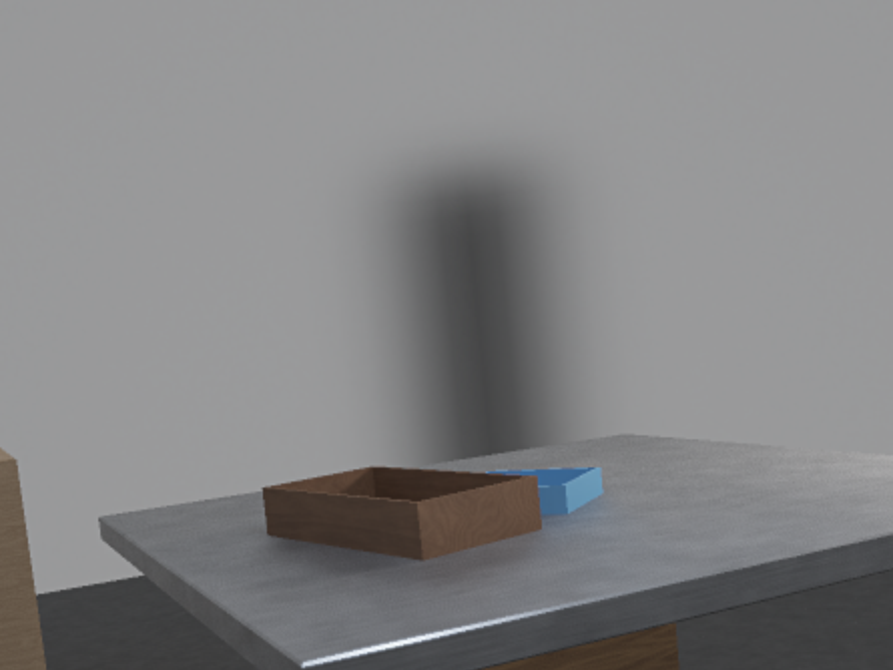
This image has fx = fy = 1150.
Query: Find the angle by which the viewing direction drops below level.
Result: 1°.
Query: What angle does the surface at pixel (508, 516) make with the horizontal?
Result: 90°.
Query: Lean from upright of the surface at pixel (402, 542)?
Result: 0°.
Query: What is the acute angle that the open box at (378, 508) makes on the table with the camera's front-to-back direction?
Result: 39°.
